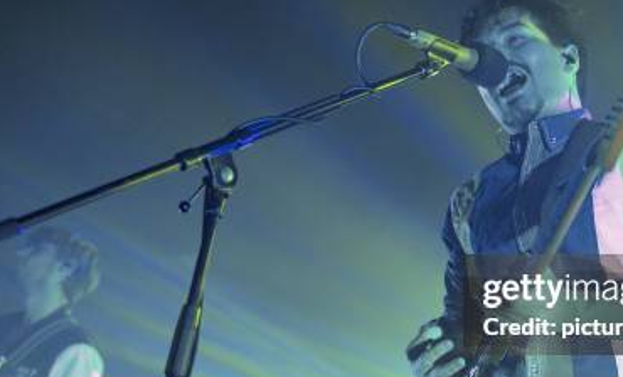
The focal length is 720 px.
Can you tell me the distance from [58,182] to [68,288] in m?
2.12

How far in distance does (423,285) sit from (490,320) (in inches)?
171

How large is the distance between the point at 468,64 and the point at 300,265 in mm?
4733

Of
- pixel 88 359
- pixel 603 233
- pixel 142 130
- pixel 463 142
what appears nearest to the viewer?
pixel 603 233

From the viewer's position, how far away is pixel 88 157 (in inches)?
251

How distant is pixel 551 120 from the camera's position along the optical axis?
101 inches

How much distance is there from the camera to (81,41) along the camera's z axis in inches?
207

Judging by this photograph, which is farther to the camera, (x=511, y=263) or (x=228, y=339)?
(x=228, y=339)

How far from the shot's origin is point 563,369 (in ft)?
6.17

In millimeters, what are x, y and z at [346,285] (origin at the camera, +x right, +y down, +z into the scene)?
(335, 930, 6852)

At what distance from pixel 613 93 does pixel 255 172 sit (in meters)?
2.88

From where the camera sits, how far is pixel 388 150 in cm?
537

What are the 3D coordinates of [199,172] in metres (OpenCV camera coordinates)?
(-0.92, -0.13, 6.03)

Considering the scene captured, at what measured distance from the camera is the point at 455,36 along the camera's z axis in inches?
179

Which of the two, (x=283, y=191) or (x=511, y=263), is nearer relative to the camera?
(x=511, y=263)

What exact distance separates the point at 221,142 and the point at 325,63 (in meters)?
3.04

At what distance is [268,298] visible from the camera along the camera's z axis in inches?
287

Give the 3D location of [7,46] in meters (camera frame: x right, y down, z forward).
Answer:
(-2.19, -1.03, 5.39)

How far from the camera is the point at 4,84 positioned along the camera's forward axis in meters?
5.71

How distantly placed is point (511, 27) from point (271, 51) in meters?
2.39

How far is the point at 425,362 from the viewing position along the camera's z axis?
7.33 feet

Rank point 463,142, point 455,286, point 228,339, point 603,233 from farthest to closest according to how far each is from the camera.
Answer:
1. point 228,339
2. point 463,142
3. point 455,286
4. point 603,233
